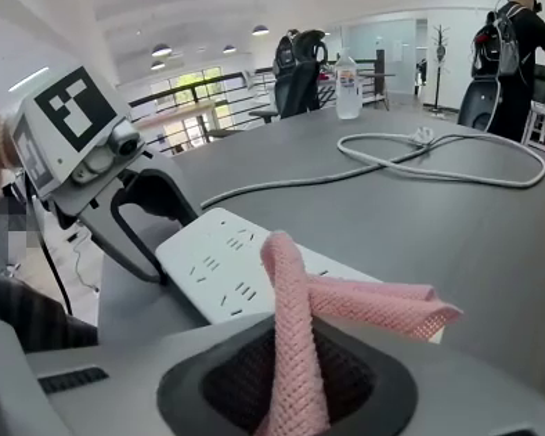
Which is further off, the pink cloth at x=293, y=332 or the spot at pixel x=364, y=216?
[1] the spot at pixel x=364, y=216 [2] the pink cloth at x=293, y=332
=> [1] the spot at pixel x=364, y=216
How far into the scene is the spot at pixel x=343, y=276, counting from the camera?
[1] 11.5 in [2] 5.3 in
=> [2] 5.3 in
Find the depth of the spot at pixel x=222, y=222.
[1] 4.4 in [2] 8.1 in [3] 15.0 in
=> [2] 8.1 in
how far away is the spot at pixel x=321, y=123 from the camera in this shot
[1] 4.5 in [2] 2.1 in [3] 21.6 in [4] 9.9 in
=> [3] 21.6 in
Looking at this photo, what's the depth of the spot at pixel x=411, y=139?
[1] 13.5 in [2] 44.4 in [3] 24.5 in [4] 7.4 in
=> [1] 13.5 in
Which sits further from the lens, the spot at pixel x=274, y=201 or the spot at pixel x=184, y=202?
[1] the spot at pixel x=184, y=202 [2] the spot at pixel x=274, y=201
=> [2] the spot at pixel x=274, y=201
